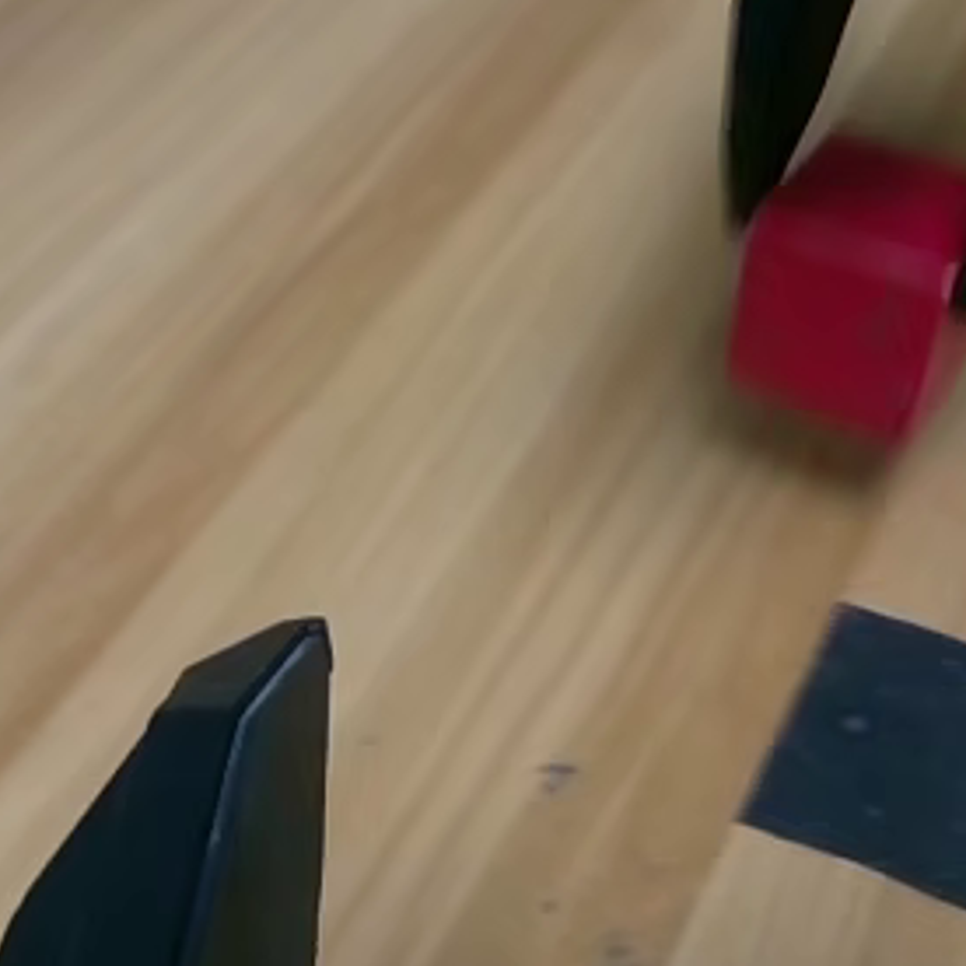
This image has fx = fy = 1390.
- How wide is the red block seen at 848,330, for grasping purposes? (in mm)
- The width across the red block seen at 848,330 works out to 42 mm.
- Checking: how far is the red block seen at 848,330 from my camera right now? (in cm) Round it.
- The distance from the camera to the red block seen at 848,330 is 26 cm.
